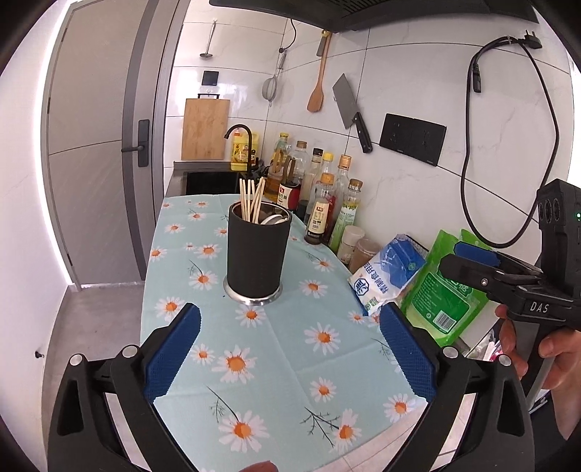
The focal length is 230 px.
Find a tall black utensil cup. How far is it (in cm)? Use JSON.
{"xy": [257, 248], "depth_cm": 34.7}
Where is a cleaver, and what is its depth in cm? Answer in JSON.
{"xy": [349, 112], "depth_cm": 55.4}
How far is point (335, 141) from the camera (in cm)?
64.9
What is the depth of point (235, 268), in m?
0.38
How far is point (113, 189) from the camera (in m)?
1.01
